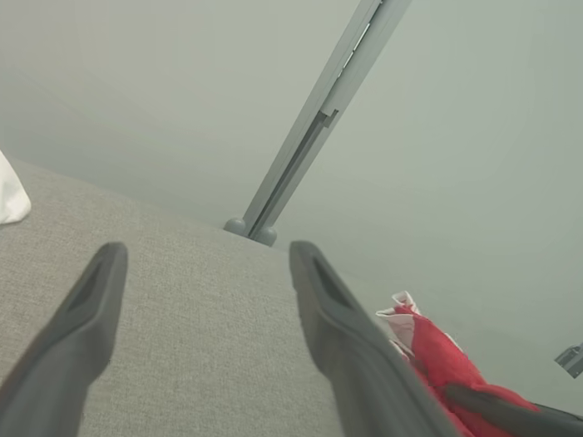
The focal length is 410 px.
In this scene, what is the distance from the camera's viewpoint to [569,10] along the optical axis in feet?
2.378

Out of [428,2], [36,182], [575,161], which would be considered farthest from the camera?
[575,161]

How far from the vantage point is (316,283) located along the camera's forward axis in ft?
0.298

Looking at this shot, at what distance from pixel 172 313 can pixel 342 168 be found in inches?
22.06

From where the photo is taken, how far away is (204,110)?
0.672 m

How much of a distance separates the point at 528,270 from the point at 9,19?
114.4cm

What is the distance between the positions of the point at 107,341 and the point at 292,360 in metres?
0.264

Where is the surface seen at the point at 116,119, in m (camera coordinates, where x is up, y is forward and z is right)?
(0.167, 0.642, -0.290)

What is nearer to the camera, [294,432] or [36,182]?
[294,432]

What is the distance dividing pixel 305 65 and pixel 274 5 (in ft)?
0.349

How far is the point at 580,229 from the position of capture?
3.260ft

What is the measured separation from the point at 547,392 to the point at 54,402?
2.062 feet

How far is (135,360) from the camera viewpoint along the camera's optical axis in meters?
0.253

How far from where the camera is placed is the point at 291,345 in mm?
350

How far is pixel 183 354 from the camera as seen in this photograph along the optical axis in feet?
0.911

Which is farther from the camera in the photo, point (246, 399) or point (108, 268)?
point (246, 399)

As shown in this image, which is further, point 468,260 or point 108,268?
point 468,260

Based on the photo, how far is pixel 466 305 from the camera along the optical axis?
107.2 cm

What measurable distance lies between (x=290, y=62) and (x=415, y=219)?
1.404 ft

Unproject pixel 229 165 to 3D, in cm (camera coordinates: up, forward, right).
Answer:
(9.7, 74.1, -11.3)

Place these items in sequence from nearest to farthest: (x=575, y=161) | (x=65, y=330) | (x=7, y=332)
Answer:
(x=65, y=330)
(x=7, y=332)
(x=575, y=161)

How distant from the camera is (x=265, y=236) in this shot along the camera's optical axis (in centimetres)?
85.0

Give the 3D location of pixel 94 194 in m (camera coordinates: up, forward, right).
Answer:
(0.024, 0.396, -0.203)
